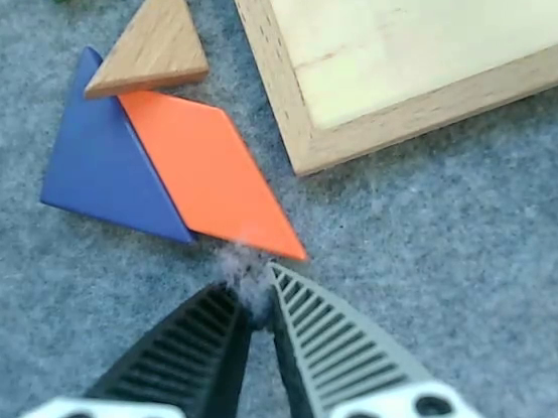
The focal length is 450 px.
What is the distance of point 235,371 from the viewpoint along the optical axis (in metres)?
0.10

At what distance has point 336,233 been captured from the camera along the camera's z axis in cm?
13.2

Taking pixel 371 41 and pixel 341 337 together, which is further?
pixel 371 41

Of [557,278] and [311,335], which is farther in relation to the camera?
[557,278]

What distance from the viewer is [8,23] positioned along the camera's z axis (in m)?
0.15

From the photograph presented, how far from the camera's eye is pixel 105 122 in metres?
0.13

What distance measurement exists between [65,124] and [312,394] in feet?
0.34

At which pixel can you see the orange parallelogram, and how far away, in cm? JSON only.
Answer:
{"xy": [204, 177], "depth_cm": 12.7}

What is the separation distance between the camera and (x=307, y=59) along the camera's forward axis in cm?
13.2

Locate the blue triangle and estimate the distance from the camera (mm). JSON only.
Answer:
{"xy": [100, 163], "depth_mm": 130}

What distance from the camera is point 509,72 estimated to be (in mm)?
120

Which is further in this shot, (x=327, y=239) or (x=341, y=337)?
(x=327, y=239)

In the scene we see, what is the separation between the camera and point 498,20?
12.7 centimetres

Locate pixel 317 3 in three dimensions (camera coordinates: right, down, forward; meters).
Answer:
(0.011, -0.060, 0.133)

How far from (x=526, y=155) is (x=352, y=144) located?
0.05 metres

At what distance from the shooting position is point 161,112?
12.9 cm

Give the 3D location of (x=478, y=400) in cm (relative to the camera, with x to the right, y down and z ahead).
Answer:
(5.5, 5.3, 12.6)

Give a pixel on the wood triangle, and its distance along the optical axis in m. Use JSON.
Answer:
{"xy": [154, 46], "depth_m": 0.126}

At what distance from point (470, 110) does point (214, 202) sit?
0.242ft

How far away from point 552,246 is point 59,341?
14.6 centimetres
